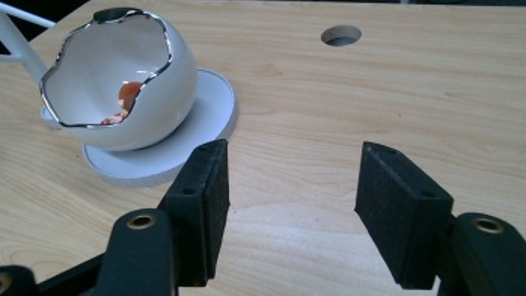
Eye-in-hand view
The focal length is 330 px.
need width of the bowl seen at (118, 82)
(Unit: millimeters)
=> Close to 123 mm.
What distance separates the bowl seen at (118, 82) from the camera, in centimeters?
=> Somewhere near 34.6 cm.
